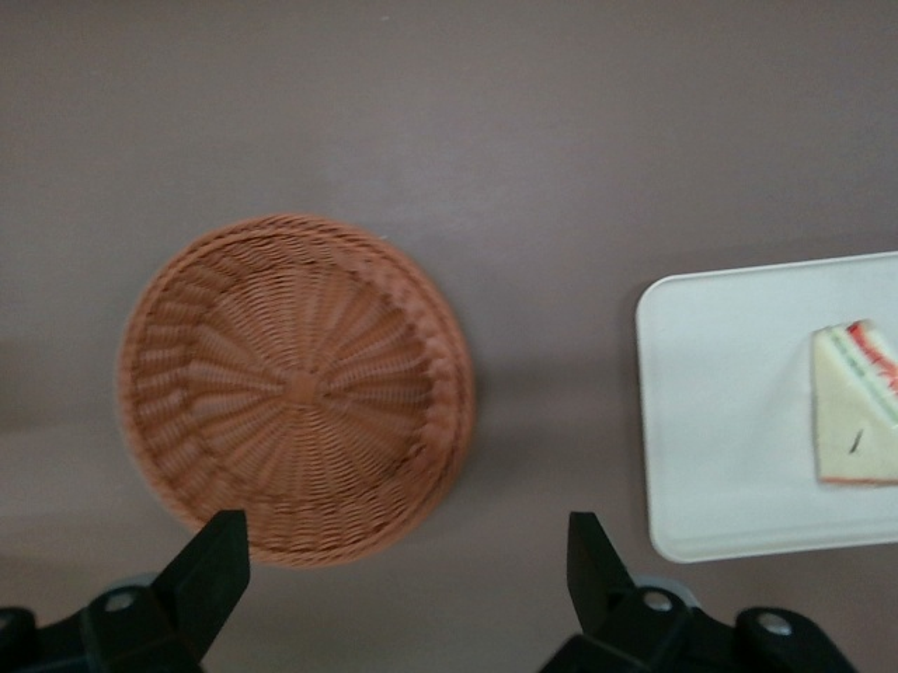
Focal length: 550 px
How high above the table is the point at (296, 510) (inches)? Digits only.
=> 0.7
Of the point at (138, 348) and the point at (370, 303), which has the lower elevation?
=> point at (370, 303)
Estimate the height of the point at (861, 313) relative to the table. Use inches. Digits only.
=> 0.0
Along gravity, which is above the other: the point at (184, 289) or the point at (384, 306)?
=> point at (184, 289)
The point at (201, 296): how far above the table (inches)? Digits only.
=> 1.0
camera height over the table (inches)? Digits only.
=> 19.1
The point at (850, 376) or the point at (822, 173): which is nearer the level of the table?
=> point at (822, 173)
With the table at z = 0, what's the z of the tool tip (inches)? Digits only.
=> 13.0
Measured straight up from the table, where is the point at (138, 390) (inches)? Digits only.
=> 1.9
